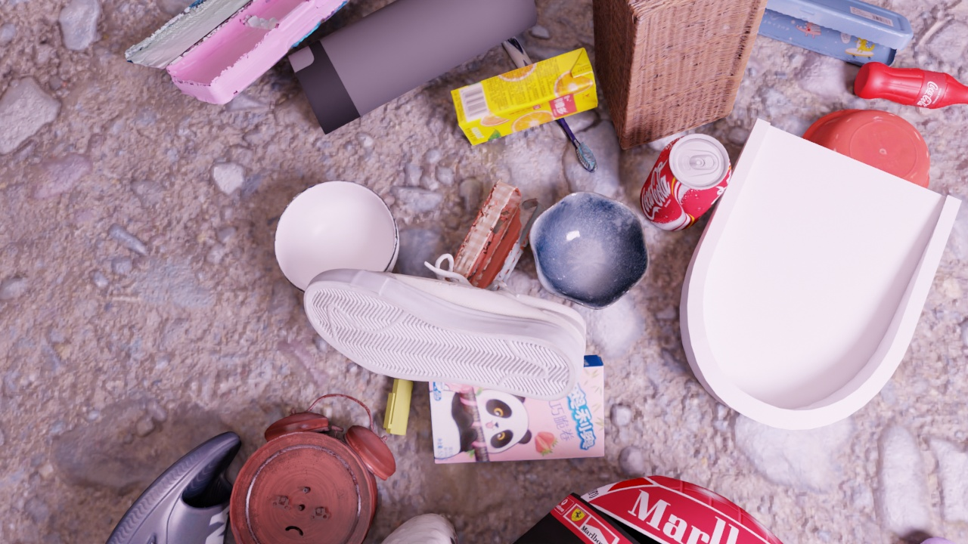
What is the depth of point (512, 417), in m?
0.601
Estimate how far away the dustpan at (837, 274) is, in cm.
61.7
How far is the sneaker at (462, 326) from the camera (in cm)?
59.3
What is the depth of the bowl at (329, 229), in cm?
65.8
